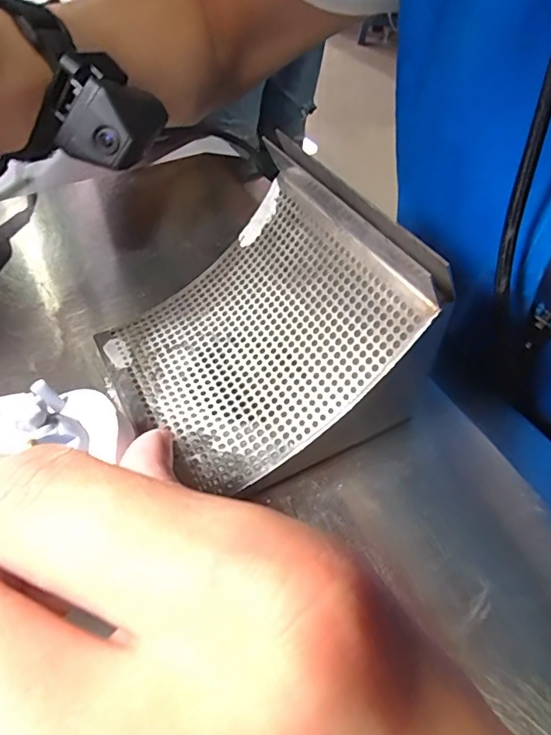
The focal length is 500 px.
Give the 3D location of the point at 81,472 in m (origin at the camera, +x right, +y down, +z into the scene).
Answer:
(-0.030, 0.016, 0.077)

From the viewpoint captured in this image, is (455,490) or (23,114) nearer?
(455,490)

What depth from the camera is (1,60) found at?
187 millimetres

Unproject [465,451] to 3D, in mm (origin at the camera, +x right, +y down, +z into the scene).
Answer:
(70, 31, 185)

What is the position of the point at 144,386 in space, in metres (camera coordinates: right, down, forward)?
(-0.051, 0.007, 0.195)

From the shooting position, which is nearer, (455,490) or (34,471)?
(34,471)

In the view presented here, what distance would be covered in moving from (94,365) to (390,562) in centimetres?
13.9

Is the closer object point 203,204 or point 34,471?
point 34,471

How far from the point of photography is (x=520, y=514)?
170 millimetres

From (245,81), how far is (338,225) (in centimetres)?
23.1

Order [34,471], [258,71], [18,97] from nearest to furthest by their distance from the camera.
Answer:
[34,471]
[18,97]
[258,71]

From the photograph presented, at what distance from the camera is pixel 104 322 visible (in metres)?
0.229

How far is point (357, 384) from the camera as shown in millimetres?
166

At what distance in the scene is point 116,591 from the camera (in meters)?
0.066

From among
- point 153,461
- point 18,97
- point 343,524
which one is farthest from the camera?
point 18,97

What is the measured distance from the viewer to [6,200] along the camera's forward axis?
303mm

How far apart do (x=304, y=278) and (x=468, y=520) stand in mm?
103

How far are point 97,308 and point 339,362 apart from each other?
0.125 meters

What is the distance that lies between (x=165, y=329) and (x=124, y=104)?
0.097m

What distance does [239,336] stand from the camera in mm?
198

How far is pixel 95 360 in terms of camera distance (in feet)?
0.698

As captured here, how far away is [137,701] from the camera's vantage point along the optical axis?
0.055 meters

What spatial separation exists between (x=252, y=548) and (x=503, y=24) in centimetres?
24.3
